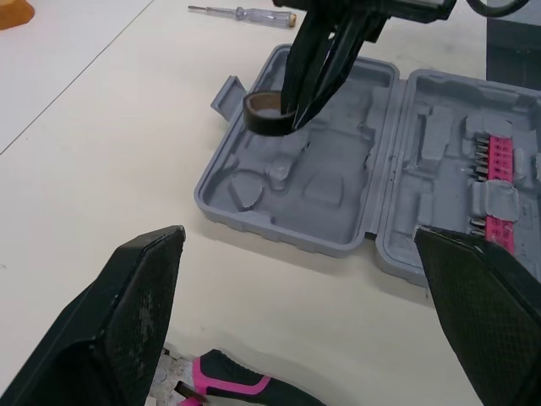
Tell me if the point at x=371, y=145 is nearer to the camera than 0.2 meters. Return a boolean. false
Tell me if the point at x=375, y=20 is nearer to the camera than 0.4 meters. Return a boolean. true
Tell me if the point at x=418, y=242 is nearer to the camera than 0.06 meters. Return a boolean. false
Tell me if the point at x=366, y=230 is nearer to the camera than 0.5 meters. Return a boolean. true
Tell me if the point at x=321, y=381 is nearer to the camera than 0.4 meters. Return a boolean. true
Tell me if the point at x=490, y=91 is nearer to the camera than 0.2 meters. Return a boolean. false
